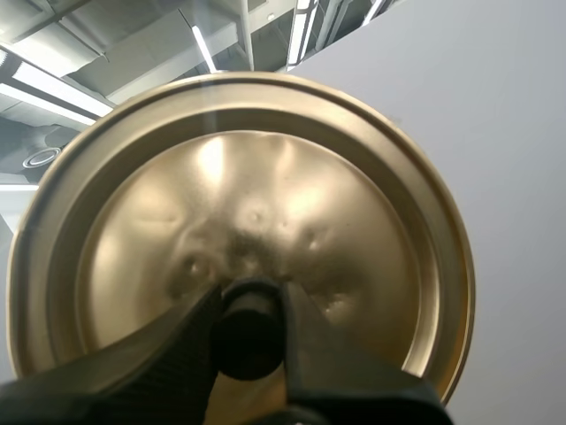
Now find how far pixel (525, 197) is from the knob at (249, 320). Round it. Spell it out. Thirty-nine centimetres.
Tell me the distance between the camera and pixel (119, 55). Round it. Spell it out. Two hundred fifty centimetres.
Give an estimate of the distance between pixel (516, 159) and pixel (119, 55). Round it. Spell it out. Two hundred eighty centimetres.
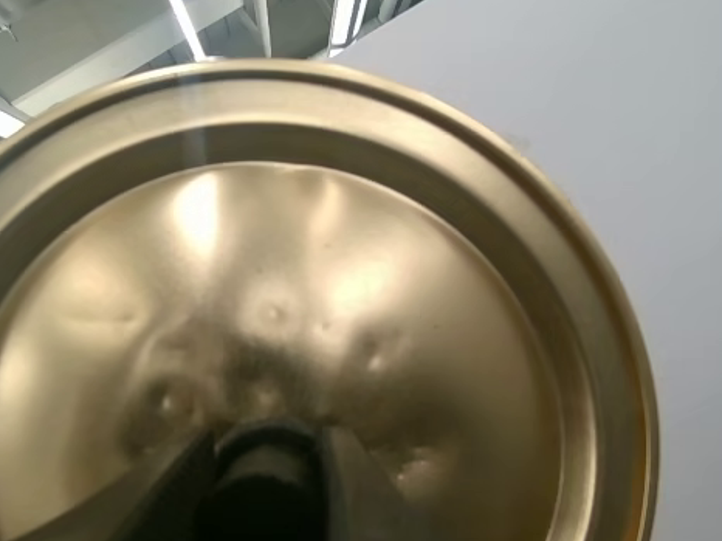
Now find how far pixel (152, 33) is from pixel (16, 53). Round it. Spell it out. Fifty-nine centimetres.
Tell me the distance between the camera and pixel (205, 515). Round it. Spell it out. Eleven centimetres.
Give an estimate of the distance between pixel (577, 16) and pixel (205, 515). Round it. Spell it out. Forty-two centimetres.
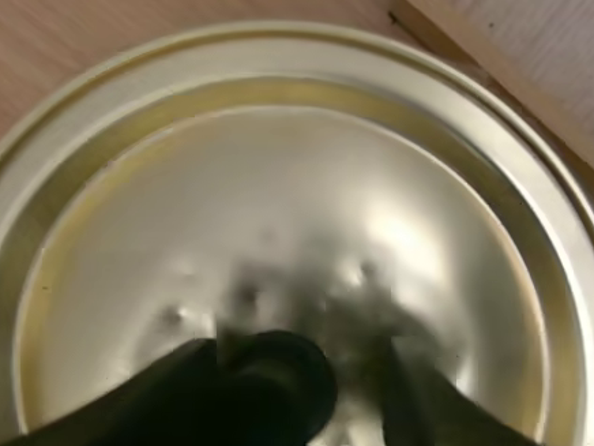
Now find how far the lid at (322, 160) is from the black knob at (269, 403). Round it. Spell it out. Six centimetres.
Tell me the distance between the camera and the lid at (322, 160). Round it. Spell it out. Thirteen centimetres.
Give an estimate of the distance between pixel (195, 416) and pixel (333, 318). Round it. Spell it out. Four centimetres.
